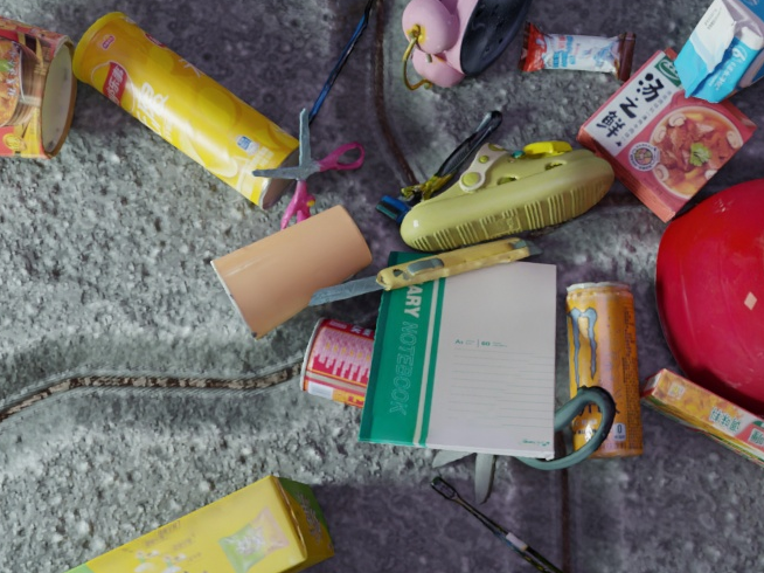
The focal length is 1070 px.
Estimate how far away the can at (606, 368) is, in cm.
90.7
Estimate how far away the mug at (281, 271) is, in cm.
92.2
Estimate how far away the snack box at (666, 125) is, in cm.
95.1
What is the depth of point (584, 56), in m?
0.963
